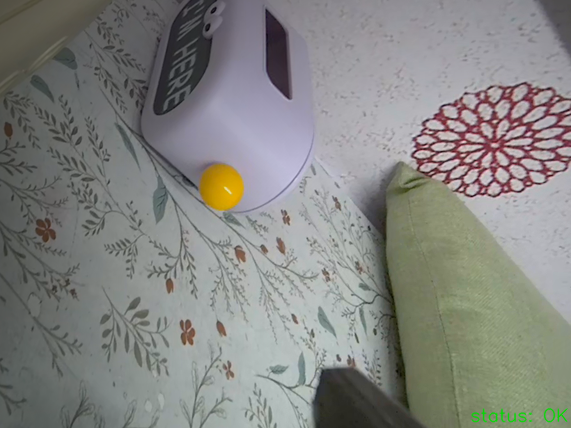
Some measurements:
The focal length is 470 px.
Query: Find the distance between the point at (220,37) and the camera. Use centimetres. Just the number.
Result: 33.2
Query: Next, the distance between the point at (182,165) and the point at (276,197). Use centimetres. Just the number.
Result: 7.0
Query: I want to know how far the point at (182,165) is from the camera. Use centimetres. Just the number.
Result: 33.8
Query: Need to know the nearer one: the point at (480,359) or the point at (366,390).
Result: point at (366,390)
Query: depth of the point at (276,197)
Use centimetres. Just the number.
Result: 35.6
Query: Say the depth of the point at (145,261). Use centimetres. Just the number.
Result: 31.4
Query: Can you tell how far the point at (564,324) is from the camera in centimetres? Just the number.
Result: 68.3
